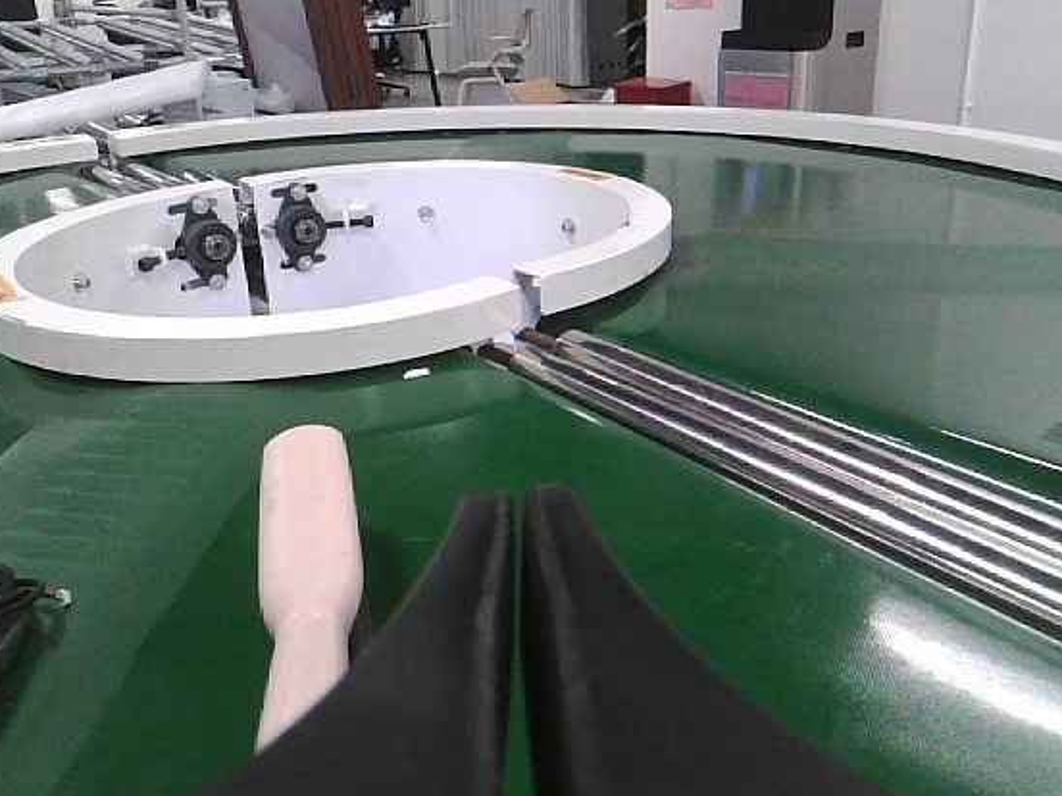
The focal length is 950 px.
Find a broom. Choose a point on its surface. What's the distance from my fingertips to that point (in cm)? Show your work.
Where the fingertips would meet: pixel (510, 557), depth ≈ 12.0 cm
Broom: pixel (308, 545), depth ≈ 35.6 cm
Forward = object depth - fingertip depth = 35.6 - 12.0 = 23.6 cm
Right of the fingertips ≈ -7.5 cm
Down from the fingertips ≈ 5.4 cm
Distance = √(forward² + right² + down²) = √(23.6² + (-7.5)² + 5.4²) = 25.3 cm
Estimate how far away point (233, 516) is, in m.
0.486
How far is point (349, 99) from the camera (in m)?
2.096
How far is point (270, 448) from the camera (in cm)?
43.8
